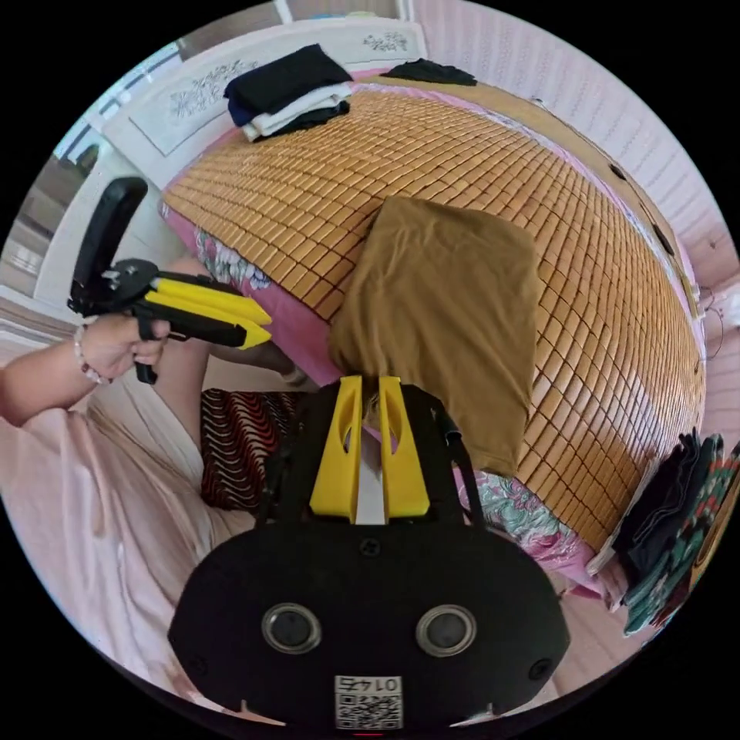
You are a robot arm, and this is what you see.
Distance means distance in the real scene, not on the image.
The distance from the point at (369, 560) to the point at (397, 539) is 0.9 centimetres.
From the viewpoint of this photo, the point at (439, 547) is 4.2 centimetres away.
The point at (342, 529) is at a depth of 4.7 centimetres.
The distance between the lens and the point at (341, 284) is 23.8 centimetres.
